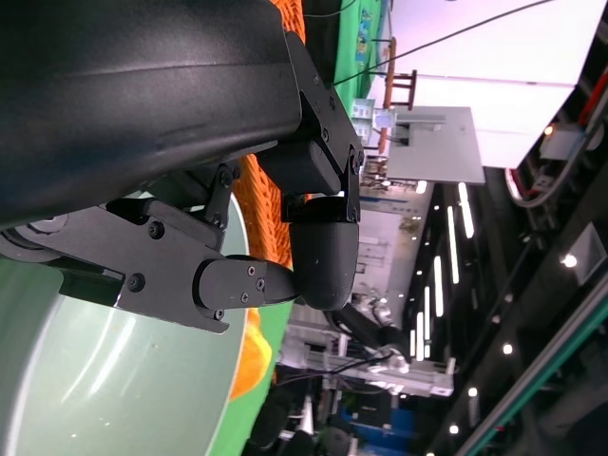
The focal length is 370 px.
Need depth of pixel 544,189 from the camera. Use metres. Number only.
4.996
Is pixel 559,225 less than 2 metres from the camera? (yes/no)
no
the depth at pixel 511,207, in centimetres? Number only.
567.6
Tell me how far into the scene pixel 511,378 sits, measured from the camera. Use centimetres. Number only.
530.5
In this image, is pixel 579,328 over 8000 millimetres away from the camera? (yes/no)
no
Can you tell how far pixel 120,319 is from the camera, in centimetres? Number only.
24.9
